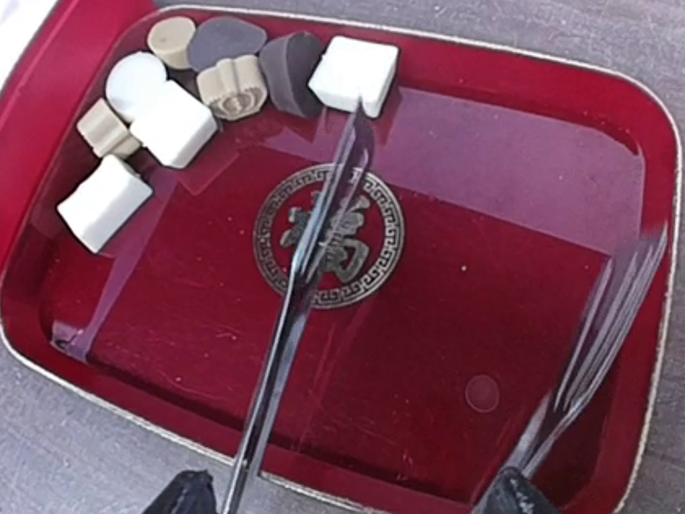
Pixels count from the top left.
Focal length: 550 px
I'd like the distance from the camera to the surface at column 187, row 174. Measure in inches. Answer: 9 inches or so.
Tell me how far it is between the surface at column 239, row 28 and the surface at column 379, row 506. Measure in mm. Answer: They're about 188 millimeters apart.
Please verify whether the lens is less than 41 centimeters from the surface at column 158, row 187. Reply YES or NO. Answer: YES.
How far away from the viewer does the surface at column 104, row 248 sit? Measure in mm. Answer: 213 millimeters, roughly.
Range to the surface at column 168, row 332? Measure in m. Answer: 0.20 meters, roughly.
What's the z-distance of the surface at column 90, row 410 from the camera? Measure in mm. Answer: Somewhere near 195 millimeters.
